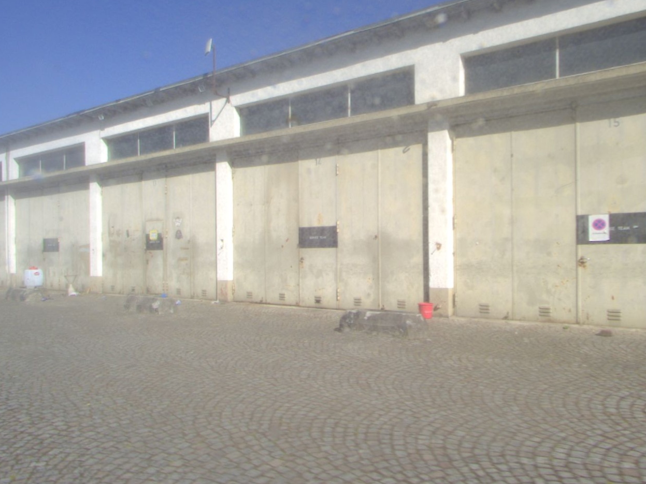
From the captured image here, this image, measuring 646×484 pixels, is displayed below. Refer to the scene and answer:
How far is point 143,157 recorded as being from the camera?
1480 cm

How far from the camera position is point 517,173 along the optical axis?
8.88 meters

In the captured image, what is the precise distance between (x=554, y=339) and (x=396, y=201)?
4235mm

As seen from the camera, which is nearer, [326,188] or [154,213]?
[326,188]

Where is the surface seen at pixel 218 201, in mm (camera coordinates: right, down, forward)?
(-2676, -1000, 13346)

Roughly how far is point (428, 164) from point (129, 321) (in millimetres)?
6634

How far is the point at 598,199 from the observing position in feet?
26.6

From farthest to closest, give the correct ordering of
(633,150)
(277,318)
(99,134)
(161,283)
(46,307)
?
1. (99,134)
2. (161,283)
3. (46,307)
4. (277,318)
5. (633,150)

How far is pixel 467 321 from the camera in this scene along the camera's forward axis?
9249 millimetres

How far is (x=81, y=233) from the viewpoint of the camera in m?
17.7

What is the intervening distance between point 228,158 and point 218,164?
1.24 feet

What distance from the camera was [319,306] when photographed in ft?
37.8

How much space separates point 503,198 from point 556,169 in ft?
3.30

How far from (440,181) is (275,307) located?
193 inches

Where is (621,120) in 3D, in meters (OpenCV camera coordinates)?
(4.78, -1.88, 7.92)

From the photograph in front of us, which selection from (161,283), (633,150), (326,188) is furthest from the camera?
(161,283)

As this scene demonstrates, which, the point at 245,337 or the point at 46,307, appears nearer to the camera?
the point at 245,337

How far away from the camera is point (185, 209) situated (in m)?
14.4

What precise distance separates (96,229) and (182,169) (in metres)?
4.37

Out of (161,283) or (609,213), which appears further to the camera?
(161,283)

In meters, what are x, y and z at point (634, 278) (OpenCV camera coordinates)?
(4.92, 0.55, 7.78)

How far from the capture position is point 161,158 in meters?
14.8

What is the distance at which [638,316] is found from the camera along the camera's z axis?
25.4ft
